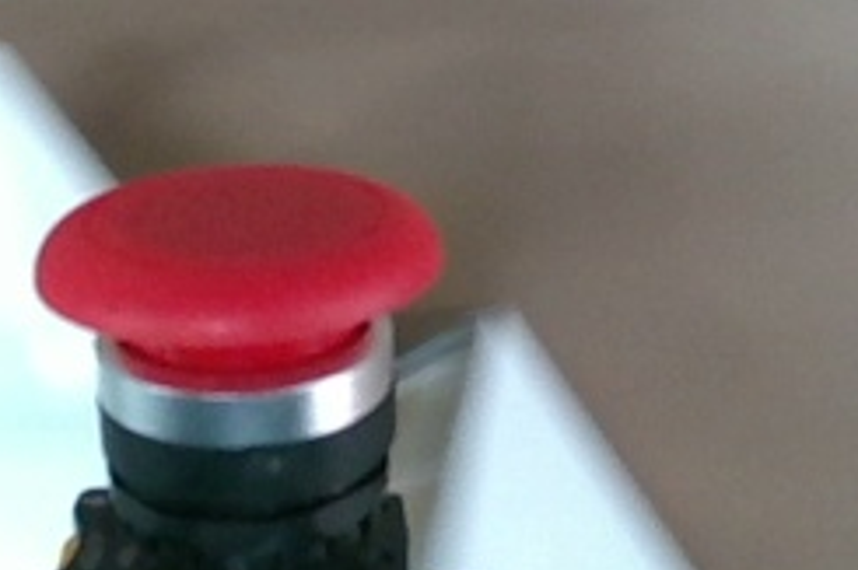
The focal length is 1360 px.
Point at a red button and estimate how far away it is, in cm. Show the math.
Position in the image: (232, 278)
Endpoints: (36, 278), (436, 278)
Size in pixels = 436 - 36 = 400 px
True size ≈ 3.7 cm
Depth = focal length * true size / size in pixels = 1360 * 3.7 / 400 = 12.6 cm
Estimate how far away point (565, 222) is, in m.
0.436
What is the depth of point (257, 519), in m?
0.125
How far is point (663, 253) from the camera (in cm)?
43.4
